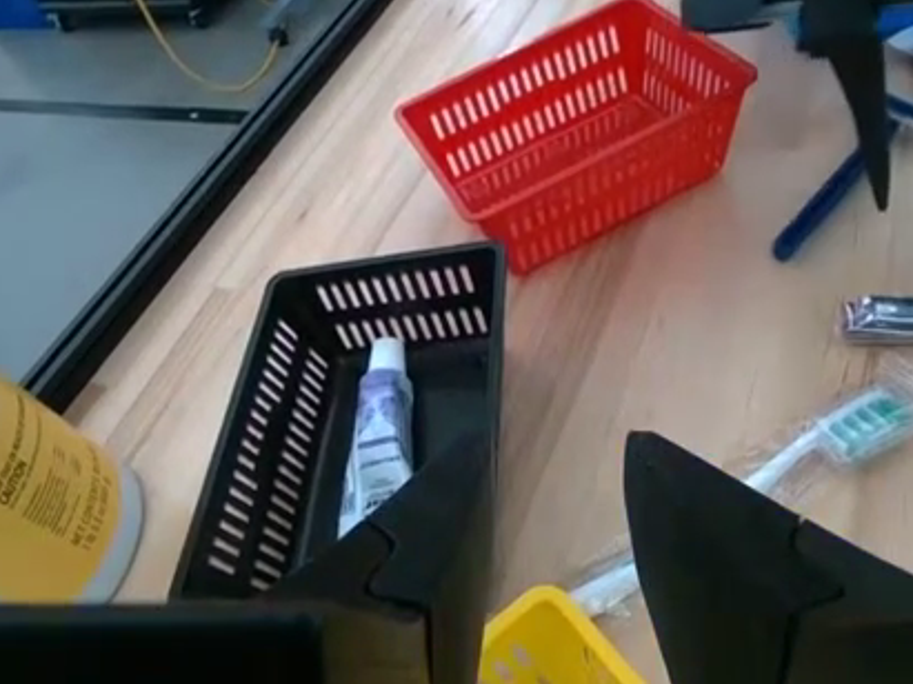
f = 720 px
| lateral gap from the fingertips to the black basket near column 425, row 296 | 1.7 inches left. |
| the toothbrush near column 874, row 423 horizontal offset from tool tip | 4.9 inches right. |
| fingertip approach distance the toothbrush near column 874, row 423 | 5.4 inches. |
